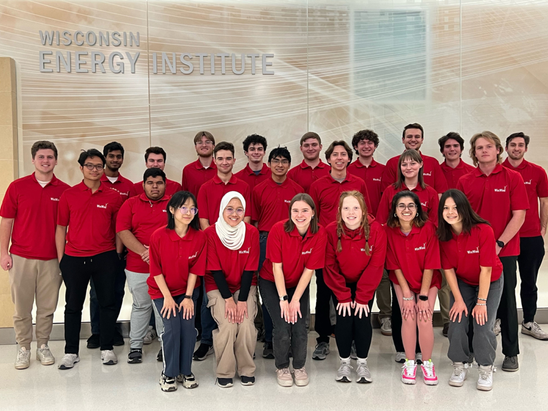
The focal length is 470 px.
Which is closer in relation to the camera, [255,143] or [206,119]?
[255,143]

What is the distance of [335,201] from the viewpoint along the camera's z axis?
4192 millimetres

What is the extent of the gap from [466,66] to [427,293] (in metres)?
3.24

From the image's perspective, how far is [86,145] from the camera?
17.3 feet

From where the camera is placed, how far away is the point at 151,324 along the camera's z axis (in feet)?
15.4

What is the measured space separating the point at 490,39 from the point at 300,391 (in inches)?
180

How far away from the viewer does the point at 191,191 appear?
15.9 ft

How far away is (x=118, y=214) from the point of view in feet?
13.1

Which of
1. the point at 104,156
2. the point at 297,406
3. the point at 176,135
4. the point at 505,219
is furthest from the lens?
the point at 176,135

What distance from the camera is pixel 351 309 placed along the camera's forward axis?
11.7 ft

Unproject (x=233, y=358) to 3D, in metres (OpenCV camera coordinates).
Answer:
(-0.30, 1.14, 3.51)

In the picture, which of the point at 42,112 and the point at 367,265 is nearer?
the point at 367,265

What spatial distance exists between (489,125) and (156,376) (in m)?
4.57

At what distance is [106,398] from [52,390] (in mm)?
485

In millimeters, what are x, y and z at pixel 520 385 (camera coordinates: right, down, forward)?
(1831, 1334, 3493)

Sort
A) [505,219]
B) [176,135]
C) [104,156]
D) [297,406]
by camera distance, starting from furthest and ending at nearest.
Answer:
[176,135] > [104,156] > [505,219] > [297,406]

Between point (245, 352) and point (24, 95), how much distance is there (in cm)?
374

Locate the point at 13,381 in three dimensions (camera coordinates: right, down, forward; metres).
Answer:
(-2.04, 1.38, 3.68)

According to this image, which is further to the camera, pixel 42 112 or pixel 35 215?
pixel 42 112

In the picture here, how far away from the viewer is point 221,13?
5.40 meters

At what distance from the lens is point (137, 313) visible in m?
4.05

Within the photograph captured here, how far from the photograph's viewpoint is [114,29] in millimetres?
5245

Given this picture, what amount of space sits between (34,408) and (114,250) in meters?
1.35
